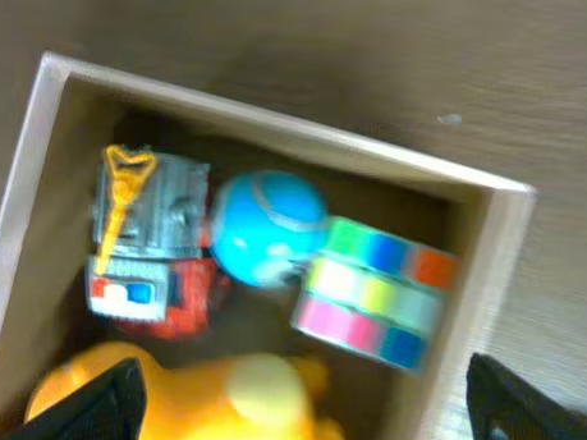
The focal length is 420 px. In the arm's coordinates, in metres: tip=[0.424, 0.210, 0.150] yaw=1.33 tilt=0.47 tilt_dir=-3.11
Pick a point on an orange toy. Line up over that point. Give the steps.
Orange toy: at (228, 413)
Going straight down, the gripper lands at: (323, 311)
Error right in the picture ≈ -0.041 m
Error up in the picture ≈ -0.045 m
Picture right, in the arm's axes = (cos(yaw), sin(yaw)) = (cos(1.33), sin(1.33)) = (0.238, 0.971)
Picture up, in the arm's axes = (-sin(yaw), cos(yaw)) = (-0.971, 0.238)
Move = error right · picture right + error up · picture up = -0.041 · (0.238, 0.971) + (-0.045) · (-0.971, 0.238) = (0.034, -0.051) m
New position = tip + move = (0.424, 0.210) + (0.034, -0.051) = (0.458, 0.159) m
Length of the move = √(0.034² + (-0.051)²) = 0.061 m
Already lined up (within 0.02 m)? 0.061 ≥ 0.02, so no
